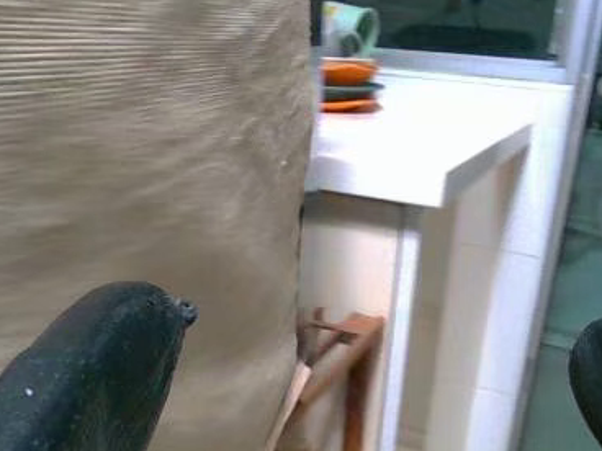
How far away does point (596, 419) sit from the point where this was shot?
9.3 cm
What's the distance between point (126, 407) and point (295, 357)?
45.2 cm
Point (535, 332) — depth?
115.3 cm
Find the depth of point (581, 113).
106.2 cm
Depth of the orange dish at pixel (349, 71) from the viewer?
98.3 cm
